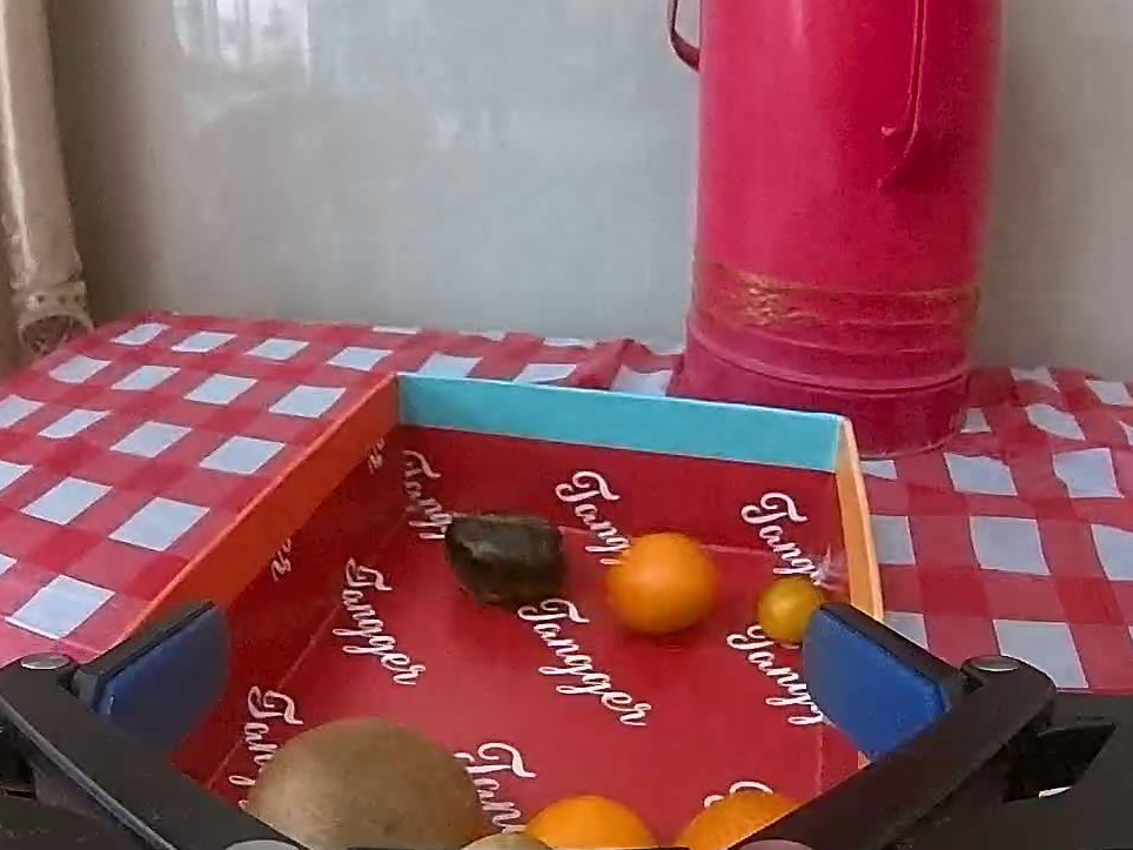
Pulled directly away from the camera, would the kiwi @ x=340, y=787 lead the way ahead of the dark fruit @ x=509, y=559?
no

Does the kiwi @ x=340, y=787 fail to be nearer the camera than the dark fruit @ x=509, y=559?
no

